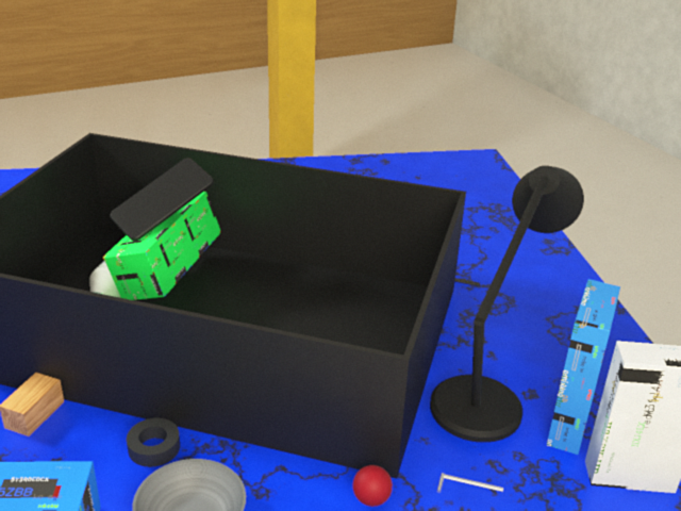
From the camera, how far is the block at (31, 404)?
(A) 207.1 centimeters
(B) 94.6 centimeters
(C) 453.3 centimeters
(B) 94.6 centimeters
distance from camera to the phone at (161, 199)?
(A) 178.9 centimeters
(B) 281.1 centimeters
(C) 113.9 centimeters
(C) 113.9 centimeters
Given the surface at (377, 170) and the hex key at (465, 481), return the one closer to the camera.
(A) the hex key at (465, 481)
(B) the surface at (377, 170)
(A) the hex key at (465, 481)
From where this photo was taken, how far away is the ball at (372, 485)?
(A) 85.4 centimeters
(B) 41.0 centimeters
(A) 85.4 centimeters
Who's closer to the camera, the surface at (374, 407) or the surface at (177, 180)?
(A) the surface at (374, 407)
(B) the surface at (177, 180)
(A) the surface at (374, 407)
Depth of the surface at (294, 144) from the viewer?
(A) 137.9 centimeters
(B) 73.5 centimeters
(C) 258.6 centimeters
(C) 258.6 centimeters
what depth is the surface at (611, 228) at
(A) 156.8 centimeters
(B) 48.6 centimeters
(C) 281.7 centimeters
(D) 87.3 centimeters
(C) 281.7 centimeters
